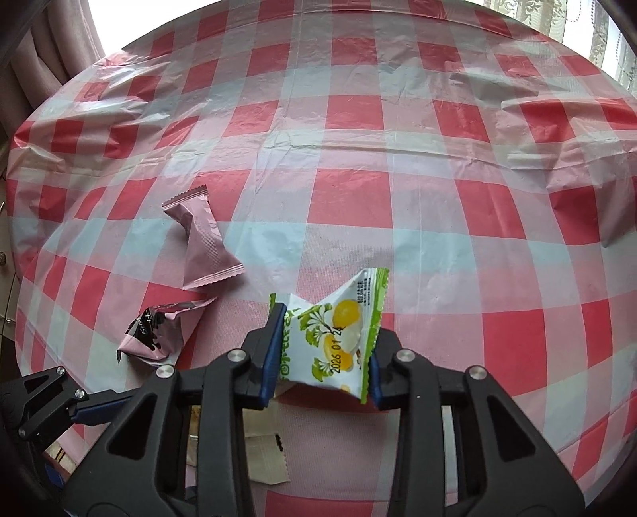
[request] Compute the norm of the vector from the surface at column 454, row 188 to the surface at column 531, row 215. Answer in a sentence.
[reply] The real-world distance between the surface at column 454, row 188 and the surface at column 531, row 215 is approximately 80 mm.
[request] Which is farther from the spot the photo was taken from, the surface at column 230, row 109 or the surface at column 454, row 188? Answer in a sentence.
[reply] Of the pair the surface at column 230, row 109 and the surface at column 454, row 188, the one farther out is the surface at column 230, row 109.
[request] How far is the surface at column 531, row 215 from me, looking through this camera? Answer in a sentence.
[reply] The depth at the surface at column 531, row 215 is 154 mm.
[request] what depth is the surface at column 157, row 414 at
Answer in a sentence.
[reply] The depth of the surface at column 157, row 414 is 46 mm.
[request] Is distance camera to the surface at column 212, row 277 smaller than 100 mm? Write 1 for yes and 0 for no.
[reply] 0
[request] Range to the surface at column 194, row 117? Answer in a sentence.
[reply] The surface at column 194, row 117 appears at a camera distance of 262 mm.
